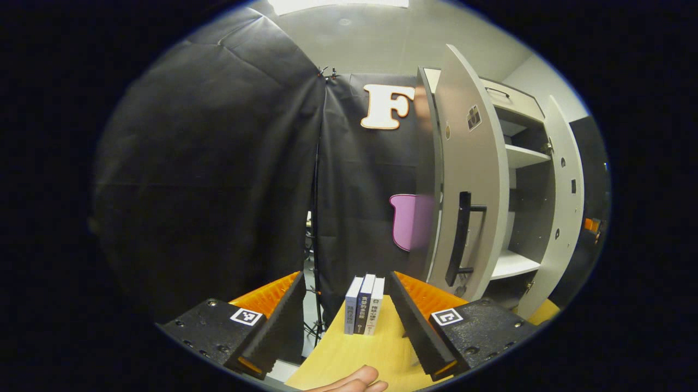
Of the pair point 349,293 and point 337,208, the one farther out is point 337,208.
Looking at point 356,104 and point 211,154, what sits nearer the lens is point 211,154.
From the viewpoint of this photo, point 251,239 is 43.9 centimetres away.
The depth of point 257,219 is 45.8 centimetres.
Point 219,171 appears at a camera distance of 31.3 centimetres.
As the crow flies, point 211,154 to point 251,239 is 29.1 centimetres.
